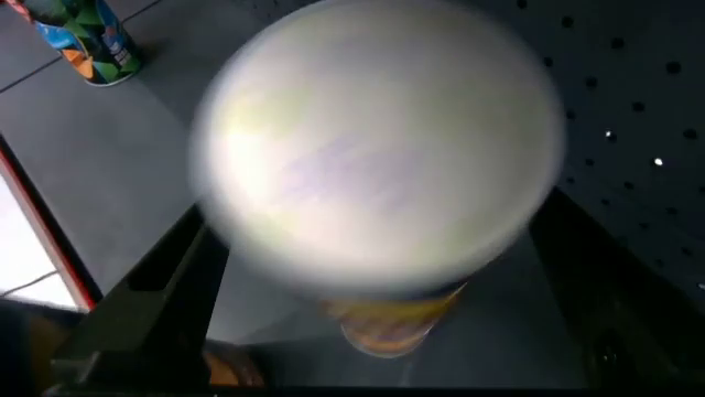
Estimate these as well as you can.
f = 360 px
The estimated depth of the surface at (403, 355) from the camera is 23.8 cm.
Compared with the surface at (651, 113), the surface at (170, 211) is farther from the lens by 12.8 cm.
Of the surface at (198, 135) and the surface at (349, 350), the one nearer the lens is the surface at (349, 350).
The distance from the camera to the surface at (23, 129) is 36.9 cm.
The depth of the surface at (25, 43) is 44.7 cm.
distance from the surface at (25, 43) to the surface at (403, 355) is roughly 56.3 cm
